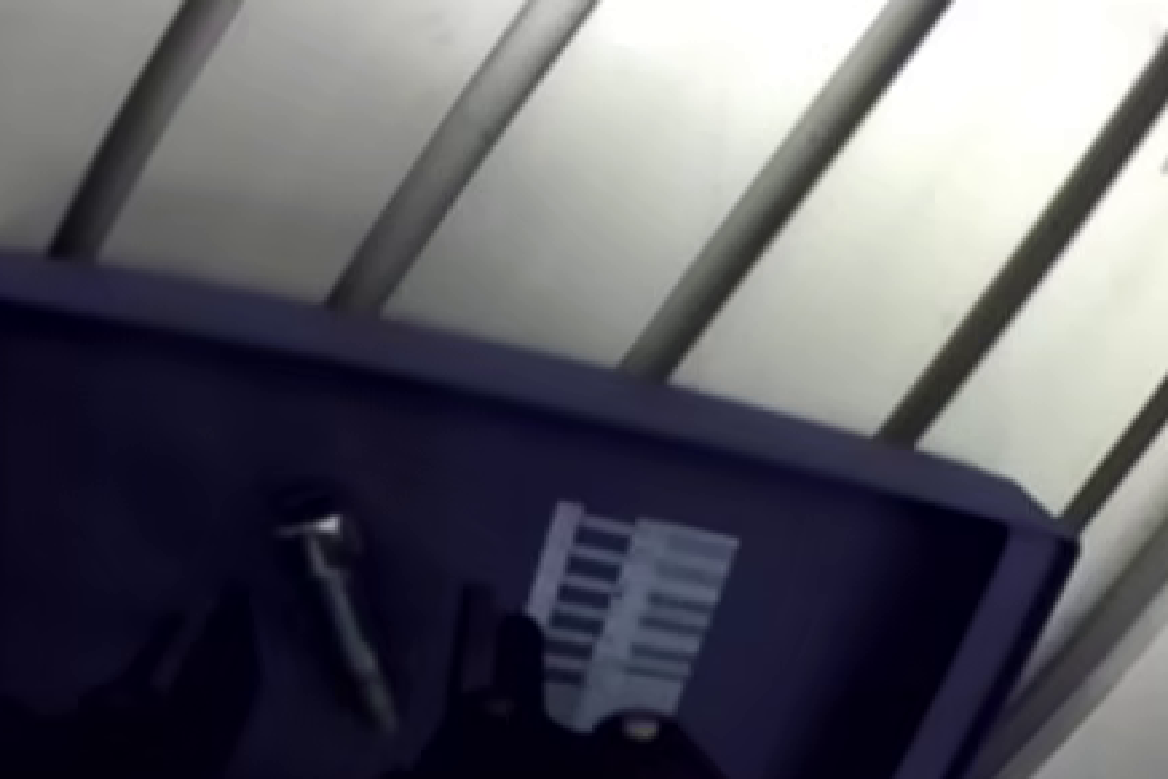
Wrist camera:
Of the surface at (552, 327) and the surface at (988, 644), the surface at (988, 644) is higher.
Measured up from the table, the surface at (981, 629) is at 0.028 meters.
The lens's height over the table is 0.176 meters.
